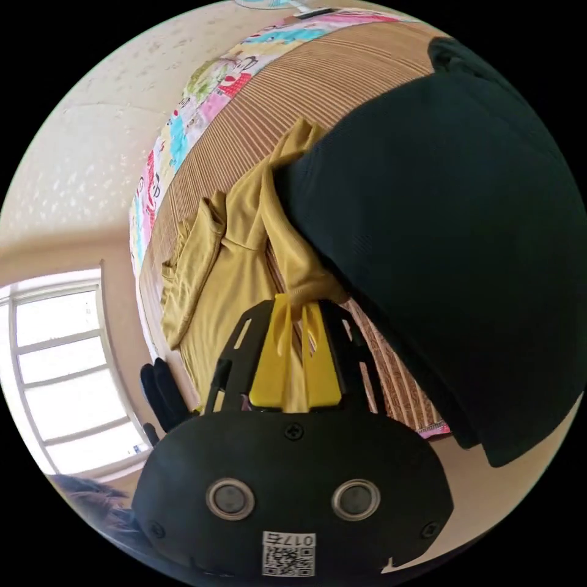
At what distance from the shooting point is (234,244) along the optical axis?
0.247 metres

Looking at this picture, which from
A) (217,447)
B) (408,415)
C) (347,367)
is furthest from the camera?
(408,415)

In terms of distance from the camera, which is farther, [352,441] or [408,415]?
[408,415]

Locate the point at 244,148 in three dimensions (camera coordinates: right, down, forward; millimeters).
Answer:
(-88, -280, 235)

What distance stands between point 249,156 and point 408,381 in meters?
0.411

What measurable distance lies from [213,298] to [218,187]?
0.222m

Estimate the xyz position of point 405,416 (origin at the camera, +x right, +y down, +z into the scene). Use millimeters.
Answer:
(144, 147, 160)

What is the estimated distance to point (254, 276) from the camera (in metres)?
0.247

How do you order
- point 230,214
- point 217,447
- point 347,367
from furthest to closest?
point 230,214 > point 347,367 > point 217,447

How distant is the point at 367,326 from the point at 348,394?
135 millimetres

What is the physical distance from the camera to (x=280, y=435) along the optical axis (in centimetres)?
4.4

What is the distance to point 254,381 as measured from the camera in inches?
2.60

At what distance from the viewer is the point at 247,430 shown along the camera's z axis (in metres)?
0.044

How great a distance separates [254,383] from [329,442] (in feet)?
0.123

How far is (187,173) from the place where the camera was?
0.343 m

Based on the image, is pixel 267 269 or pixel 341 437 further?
pixel 267 269

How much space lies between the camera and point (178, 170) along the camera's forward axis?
375 mm

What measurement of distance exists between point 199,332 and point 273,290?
9.28 inches

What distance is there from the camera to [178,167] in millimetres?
378

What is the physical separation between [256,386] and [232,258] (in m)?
0.237

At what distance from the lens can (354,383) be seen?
0.209ft

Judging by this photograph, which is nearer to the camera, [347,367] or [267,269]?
[347,367]

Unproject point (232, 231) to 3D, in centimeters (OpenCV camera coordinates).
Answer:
(-9.1, -10.4, 23.7)
